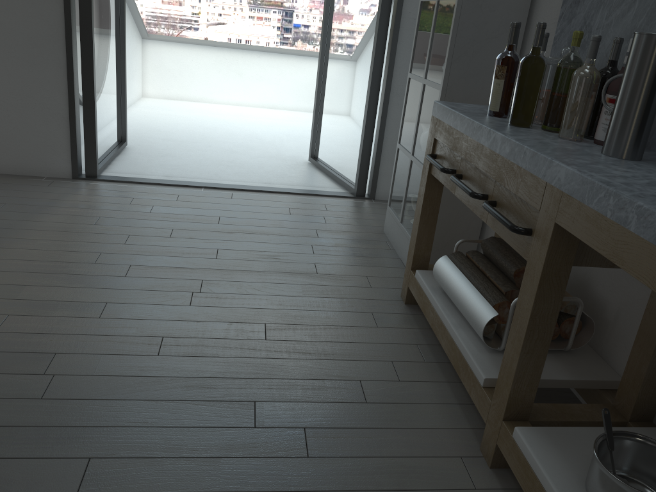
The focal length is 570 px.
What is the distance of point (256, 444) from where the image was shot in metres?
1.75

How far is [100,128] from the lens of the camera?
39.4 ft

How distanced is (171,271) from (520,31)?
2.05m

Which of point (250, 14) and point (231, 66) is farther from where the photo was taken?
point (250, 14)

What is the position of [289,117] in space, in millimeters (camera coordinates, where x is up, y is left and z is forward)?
(1447, 503, 7374)

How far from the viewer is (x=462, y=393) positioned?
212 centimetres

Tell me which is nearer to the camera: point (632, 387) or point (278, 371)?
point (632, 387)

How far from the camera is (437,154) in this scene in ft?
7.97

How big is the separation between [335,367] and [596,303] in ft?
3.27

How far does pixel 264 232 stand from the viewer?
3.43 metres

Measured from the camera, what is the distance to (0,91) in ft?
12.3

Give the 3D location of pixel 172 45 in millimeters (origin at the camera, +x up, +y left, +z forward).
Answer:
(2397, 2033, 7433)

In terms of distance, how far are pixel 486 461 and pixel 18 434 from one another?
1.42m

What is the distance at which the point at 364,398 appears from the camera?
2.02m

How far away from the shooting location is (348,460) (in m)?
1.73

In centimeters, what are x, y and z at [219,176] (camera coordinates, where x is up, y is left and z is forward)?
(41, 85, 446)

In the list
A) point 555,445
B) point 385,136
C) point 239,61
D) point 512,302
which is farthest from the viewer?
point 239,61

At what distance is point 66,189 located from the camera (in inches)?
148

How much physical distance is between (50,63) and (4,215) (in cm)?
112

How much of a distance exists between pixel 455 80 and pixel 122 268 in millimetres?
1859

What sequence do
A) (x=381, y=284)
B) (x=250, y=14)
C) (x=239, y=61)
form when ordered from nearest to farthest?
1. (x=381, y=284)
2. (x=239, y=61)
3. (x=250, y=14)

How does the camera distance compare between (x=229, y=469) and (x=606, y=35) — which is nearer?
(x=229, y=469)

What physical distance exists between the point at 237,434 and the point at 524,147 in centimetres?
123
